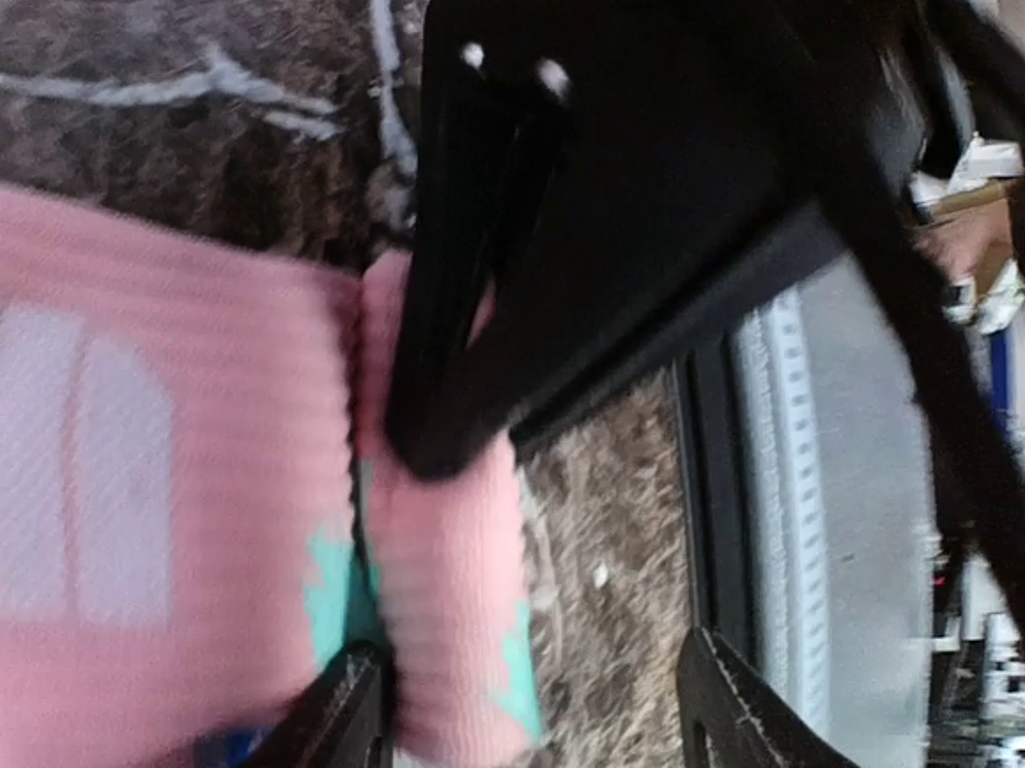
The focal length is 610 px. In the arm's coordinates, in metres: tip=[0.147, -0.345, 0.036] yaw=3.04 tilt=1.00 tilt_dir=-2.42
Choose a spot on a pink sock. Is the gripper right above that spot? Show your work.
Pink sock: pixel (445, 538)
Where the gripper would land: (443, 643)
Error right in the picture ~ -0.017 m
Error up in the picture ~ 0.023 m
Picture right, in the arm's axes = (cos(yaw), sin(yaw)) = (cos(3.04), sin(3.04)) = (-0.995, 0.101)
Picture up, in the arm's axes = (-sin(yaw), cos(yaw)) = (-0.101, -0.995)
Move = error right * picture right + error up * picture up = -0.017 * (-0.995, 0.101) + 0.023 * (-0.101, -0.995) = (0.015, -0.025) m
New position = tip + move = (0.147, -0.345) + (0.015, -0.025) = (0.162, -0.370) m
Distance to move = sqrt(0.015**2 + (-0.025)**2) = 0.029 m
Lined up (within 0.02 m)? 0.029 >= 0.02, so no
